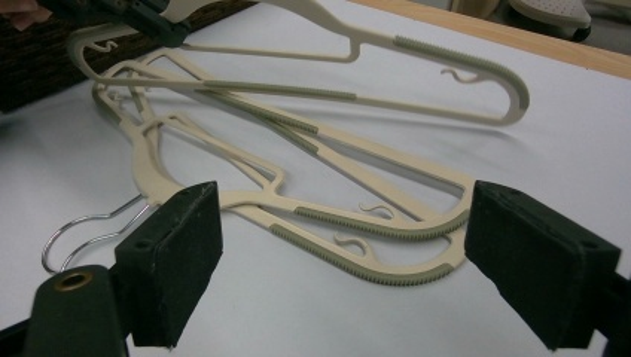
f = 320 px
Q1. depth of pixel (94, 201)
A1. 25.5 cm.

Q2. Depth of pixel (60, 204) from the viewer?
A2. 25.5 cm.

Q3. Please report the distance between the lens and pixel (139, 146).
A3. 29.2 cm.

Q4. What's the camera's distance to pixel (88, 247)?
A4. 22.7 cm.

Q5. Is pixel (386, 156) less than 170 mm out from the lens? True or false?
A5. False.

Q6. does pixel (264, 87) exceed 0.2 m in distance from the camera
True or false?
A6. True.

